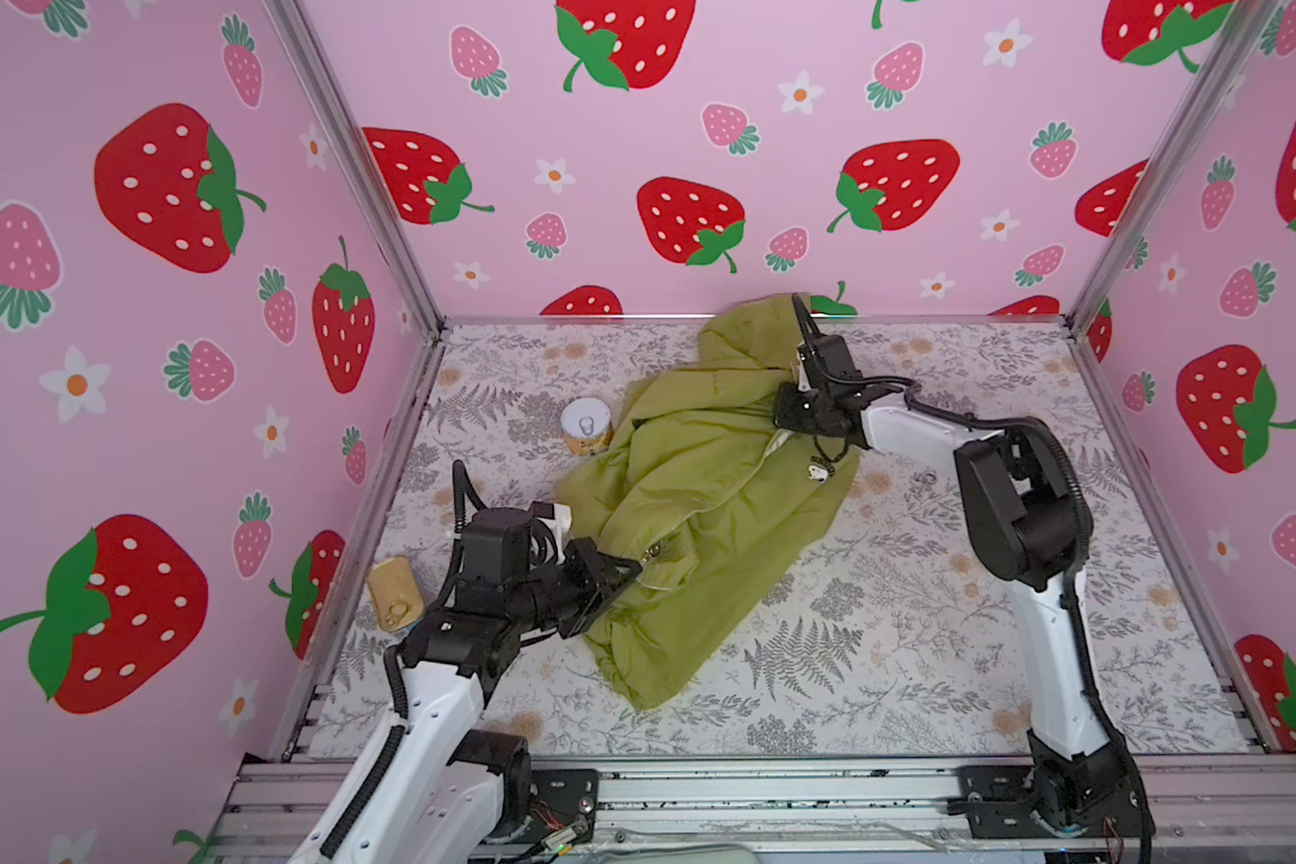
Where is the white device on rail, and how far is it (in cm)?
(730, 863), 69.4 cm
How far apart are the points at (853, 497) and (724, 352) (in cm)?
32.3
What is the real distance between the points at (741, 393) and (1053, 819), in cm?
63.0
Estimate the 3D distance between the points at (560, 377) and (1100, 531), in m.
0.870
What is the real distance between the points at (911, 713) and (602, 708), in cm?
37.5
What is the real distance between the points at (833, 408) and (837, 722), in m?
0.378
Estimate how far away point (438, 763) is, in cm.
51.9
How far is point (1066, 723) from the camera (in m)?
0.639
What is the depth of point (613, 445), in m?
1.027
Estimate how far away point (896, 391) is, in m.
0.803
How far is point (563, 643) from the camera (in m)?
0.876
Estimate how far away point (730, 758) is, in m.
0.796
